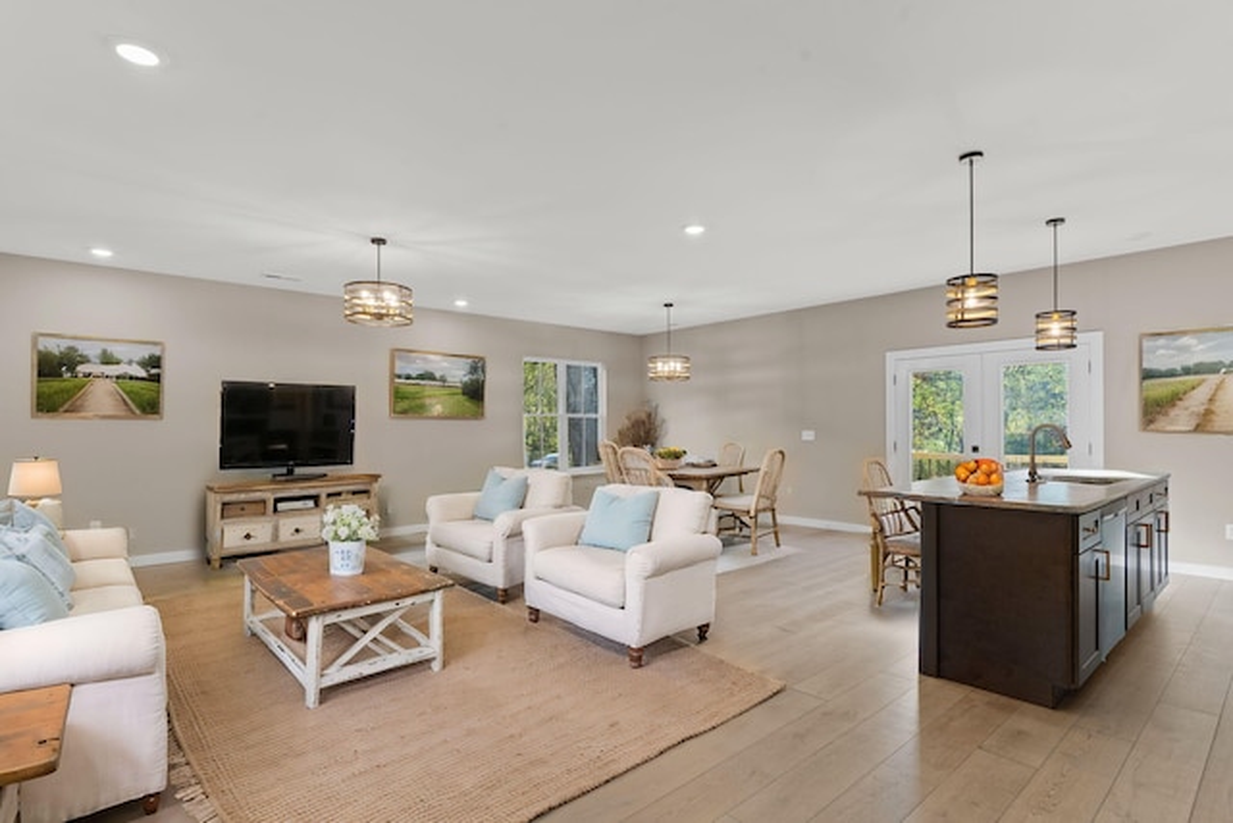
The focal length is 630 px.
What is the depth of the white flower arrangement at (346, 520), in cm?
335.9
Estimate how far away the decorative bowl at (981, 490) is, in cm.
298.8
